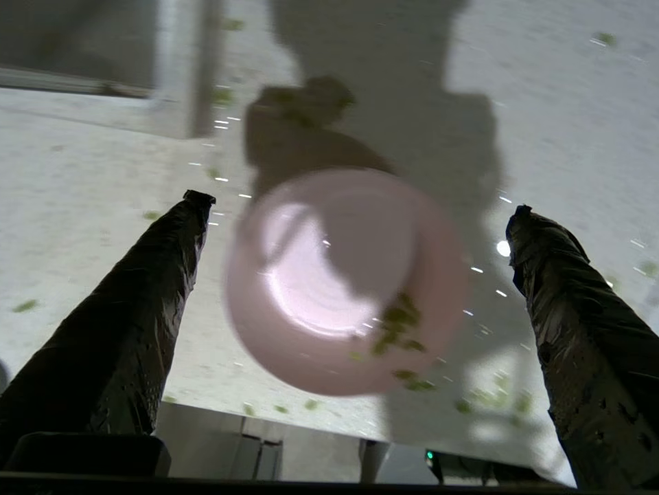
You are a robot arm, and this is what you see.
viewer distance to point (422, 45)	242mm.
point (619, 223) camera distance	267mm.
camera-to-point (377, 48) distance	242mm.
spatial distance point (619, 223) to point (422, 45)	154mm.
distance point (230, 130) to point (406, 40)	106mm.
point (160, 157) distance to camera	247mm.
